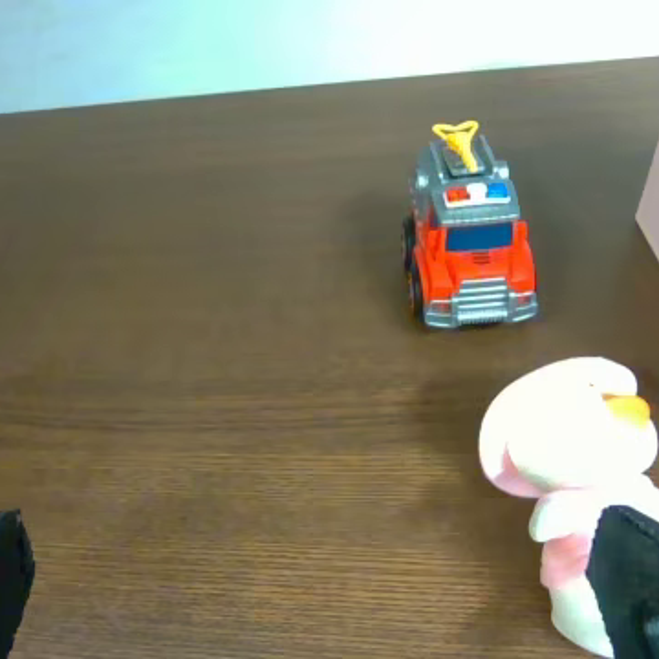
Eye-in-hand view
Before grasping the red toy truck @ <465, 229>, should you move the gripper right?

yes

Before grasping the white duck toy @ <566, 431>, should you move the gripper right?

yes

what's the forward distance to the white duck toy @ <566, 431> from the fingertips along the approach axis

10.6 centimetres

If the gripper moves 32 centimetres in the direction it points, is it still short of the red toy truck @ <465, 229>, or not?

no

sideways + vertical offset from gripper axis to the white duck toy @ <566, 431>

right 9.1 centimetres and down 5.5 centimetres

